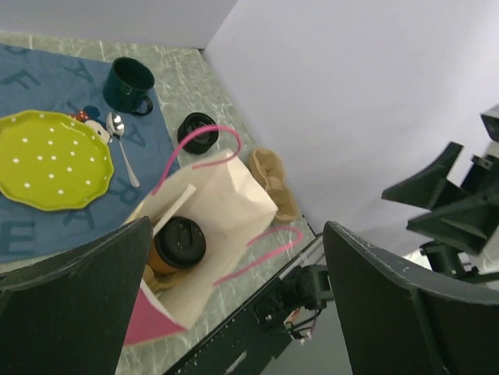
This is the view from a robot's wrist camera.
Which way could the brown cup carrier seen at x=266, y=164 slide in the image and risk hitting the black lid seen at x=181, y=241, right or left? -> Left.
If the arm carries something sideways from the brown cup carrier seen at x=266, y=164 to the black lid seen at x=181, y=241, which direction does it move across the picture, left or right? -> Left.
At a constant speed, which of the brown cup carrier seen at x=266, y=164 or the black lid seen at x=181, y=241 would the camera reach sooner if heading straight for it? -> The black lid.
